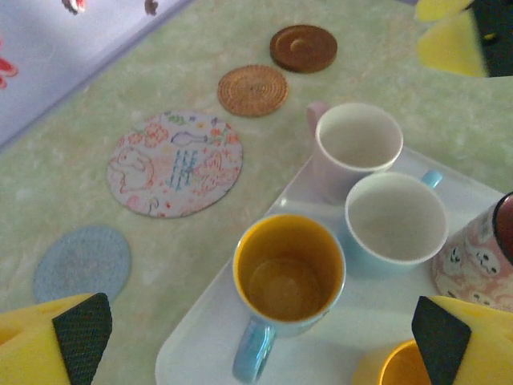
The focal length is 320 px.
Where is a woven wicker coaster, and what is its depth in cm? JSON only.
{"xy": [252, 90], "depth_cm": 47.6}
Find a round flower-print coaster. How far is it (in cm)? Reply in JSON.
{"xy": [175, 163], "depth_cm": 42.2}
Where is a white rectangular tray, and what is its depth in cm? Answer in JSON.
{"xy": [200, 353], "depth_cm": 30.8}
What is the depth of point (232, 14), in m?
0.58
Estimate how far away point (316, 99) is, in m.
0.47
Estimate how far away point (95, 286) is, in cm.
34.3
